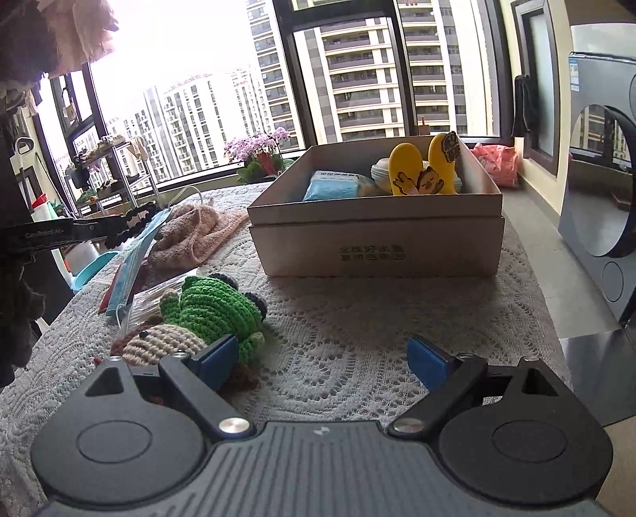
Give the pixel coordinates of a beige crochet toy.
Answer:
(155, 344)

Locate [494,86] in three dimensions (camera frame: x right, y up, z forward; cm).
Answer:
(109.5, 116.4, 139.1)

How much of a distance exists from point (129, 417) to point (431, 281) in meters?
0.21

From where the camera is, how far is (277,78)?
166.9 cm

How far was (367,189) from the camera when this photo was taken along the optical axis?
294mm

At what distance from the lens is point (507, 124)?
4.773ft

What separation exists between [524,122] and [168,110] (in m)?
2.53

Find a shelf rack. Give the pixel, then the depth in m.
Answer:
(107,171), 2.173 m

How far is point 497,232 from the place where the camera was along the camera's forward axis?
0.606ft

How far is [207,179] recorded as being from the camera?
6.961 ft

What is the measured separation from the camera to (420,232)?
201 millimetres

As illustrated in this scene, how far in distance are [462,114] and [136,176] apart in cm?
252.6

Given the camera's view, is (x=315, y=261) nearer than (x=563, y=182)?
Yes

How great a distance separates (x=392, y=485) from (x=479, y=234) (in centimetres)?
19.1

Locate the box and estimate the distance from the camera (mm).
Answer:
[378, 239], 212 mm

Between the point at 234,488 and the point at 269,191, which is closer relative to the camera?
the point at 234,488

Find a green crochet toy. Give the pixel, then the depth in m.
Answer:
(217, 306), 0.174 m

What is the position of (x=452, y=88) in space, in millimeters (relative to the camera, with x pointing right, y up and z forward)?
(819, 1139, 1490)

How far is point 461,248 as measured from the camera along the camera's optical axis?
0.654 feet

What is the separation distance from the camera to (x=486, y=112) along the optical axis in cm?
153.0

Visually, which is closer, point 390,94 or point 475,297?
point 475,297
